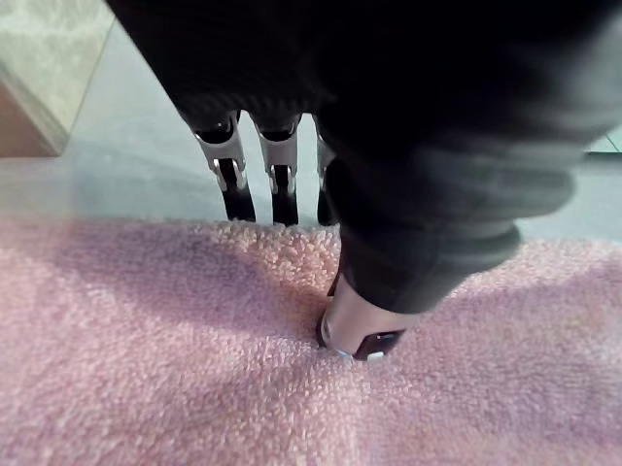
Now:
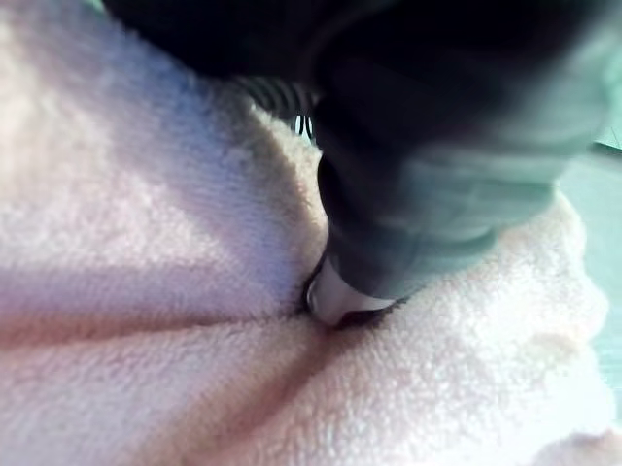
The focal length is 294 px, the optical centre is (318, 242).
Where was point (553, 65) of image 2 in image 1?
on the gripper
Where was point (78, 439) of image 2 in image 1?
out of view
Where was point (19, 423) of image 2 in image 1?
out of view
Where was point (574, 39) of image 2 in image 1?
on the gripper
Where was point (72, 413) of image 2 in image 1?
out of view
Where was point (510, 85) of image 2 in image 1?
on the gripper
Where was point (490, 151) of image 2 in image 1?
on the gripper
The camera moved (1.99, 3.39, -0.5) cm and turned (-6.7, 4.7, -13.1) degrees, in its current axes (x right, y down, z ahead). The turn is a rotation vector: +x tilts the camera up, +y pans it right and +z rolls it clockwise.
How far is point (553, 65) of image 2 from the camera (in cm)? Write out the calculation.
In image 1: it moves with the camera, so can't triangulate
Depth ≈ 4.7 cm
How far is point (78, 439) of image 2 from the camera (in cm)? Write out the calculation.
In image 1: out of view, so can't triangulate
Depth ≈ 9.0 cm
